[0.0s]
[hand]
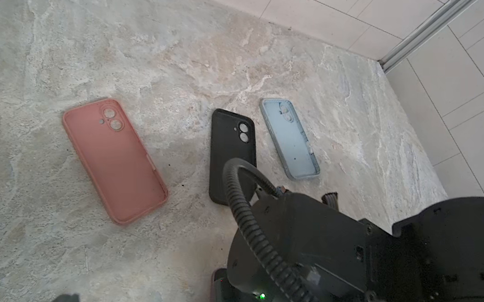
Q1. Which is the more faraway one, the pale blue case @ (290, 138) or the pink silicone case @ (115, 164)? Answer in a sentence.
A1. I think the pale blue case.

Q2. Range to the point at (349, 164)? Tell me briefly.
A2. 61.6cm from the camera.

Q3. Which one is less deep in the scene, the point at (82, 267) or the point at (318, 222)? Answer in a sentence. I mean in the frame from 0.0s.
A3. The point at (318, 222) sits closer.

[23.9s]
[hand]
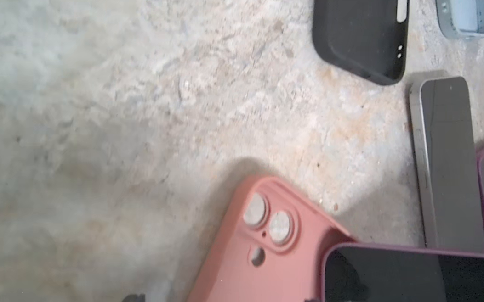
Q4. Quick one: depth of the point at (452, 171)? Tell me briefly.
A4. About 22.9cm.

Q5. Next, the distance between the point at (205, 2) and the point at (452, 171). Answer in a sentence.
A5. That's roughly 20.6cm.

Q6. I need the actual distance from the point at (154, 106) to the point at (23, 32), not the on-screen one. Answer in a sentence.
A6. I get 4.7cm.

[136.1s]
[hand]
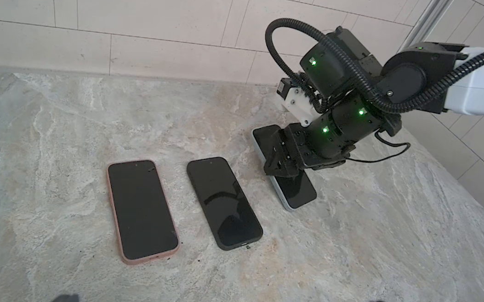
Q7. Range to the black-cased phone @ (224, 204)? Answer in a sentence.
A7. It's roughly 47.1cm from the lens.

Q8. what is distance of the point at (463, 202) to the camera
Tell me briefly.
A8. Estimated at 70.0cm.

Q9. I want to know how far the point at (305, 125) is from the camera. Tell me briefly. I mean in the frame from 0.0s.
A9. 60.3cm from the camera.

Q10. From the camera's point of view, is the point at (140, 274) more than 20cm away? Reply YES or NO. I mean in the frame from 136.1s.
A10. YES.

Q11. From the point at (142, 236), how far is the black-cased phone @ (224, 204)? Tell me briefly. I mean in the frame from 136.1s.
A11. 13.1cm or so.

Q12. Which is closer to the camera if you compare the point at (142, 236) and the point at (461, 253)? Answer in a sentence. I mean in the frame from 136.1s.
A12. It looks like the point at (142, 236) is nearer.

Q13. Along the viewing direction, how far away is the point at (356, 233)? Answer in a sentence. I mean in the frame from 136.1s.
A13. The depth is 53.4cm.

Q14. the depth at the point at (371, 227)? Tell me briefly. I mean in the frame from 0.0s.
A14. Close to 18.7cm.

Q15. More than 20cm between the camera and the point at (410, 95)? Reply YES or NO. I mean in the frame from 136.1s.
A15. YES.

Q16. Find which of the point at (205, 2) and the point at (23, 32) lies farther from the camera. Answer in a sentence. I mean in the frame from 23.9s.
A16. It would be the point at (205, 2).

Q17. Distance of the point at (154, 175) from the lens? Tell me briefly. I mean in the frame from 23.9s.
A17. Approximately 11.6cm.

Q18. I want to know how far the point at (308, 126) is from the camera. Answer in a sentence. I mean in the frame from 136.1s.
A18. It's about 45.8cm away.

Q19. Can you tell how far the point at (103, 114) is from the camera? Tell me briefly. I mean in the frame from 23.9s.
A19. Looks like 10.6cm.

